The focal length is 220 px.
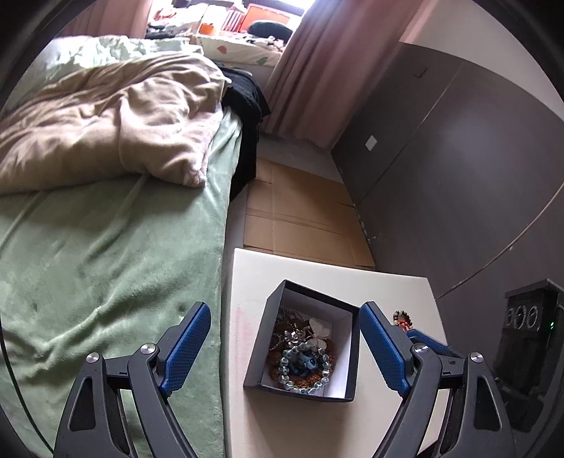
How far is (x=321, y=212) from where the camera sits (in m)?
1.177

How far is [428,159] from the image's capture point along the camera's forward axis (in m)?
0.803

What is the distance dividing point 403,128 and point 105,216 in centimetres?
132.5

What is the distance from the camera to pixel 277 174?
4.067 ft

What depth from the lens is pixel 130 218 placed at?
0.254 meters

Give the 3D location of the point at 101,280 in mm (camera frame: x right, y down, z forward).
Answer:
(-221, 43, 192)

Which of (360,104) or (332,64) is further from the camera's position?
(360,104)

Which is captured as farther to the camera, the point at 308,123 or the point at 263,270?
the point at 308,123

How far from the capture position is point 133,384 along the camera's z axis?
49 mm

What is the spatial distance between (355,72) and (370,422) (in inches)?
66.87

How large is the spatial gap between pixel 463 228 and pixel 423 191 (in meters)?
0.285

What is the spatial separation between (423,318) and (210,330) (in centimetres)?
39.8

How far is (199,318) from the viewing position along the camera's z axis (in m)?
0.099

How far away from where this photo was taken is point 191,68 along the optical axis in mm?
430

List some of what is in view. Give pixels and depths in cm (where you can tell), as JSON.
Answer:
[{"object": "dark open box", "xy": [268, 328], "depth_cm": 20.4}, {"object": "white table", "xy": [299, 423], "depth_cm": 18.8}, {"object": "dark wall panel", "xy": [457, 158], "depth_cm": 64.3}, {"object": "pale blue bead bracelet", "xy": [304, 369]}, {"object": "green blanket", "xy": [106, 265], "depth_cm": 20.5}, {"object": "beige duvet", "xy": [106, 119]}]

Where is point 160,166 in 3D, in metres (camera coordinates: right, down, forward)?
(-0.191, -0.121, 0.283)

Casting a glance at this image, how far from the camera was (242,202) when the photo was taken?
3.308 feet

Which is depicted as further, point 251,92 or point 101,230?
point 251,92
